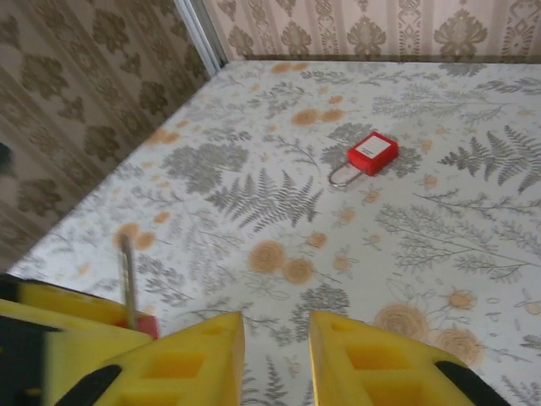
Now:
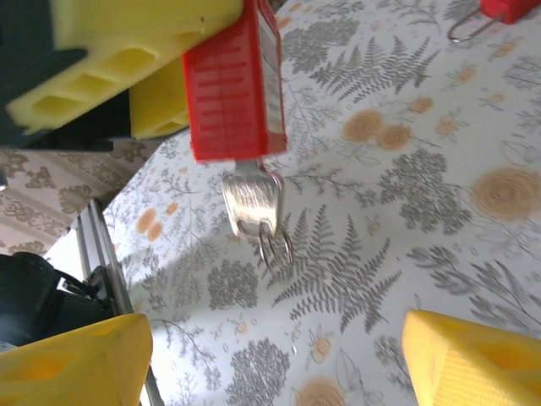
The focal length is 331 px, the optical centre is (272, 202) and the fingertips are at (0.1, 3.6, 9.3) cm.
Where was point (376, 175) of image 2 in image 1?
[288, 310]
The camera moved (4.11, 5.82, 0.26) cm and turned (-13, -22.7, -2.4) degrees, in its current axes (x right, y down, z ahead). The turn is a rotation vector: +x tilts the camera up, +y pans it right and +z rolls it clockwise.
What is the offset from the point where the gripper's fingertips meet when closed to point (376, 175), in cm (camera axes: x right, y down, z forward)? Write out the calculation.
Match in image 1: (288, 310)
Lens distortion: small
Corrected for the turn = (288, 310) rotated by (13, 22.7, 2.4) degrees = (422, 241)
Parallax in y = 241 - 175 = 66 px
Pixels from centre = 241 - 202 = 39 px
Depth = (focal length · move down - pixels from centre · move ahead) / parallax = (331 · 5.82 - 39 · 0.26) / 66 = (1926.42 - 10.14) / 66 = 1916.28 / 66 = 29.0 cm
Right of the camera = (x - centre x) · depth / focal length = (376 - 272) · 29.0 / 331 = 9.1 cm
Down from the camera = (y - centre y) · depth / focal length = (175 - 202) · 29.0 / 331 = -2.4 cm
Offset = (right, down, depth) - fingertips = (9.1, -2.4, 29.0) - (0.1, 3.6, 9.3) = (9.0, -6.0, 19.7) cm
If I closed now, would that point be between the fingertips? no
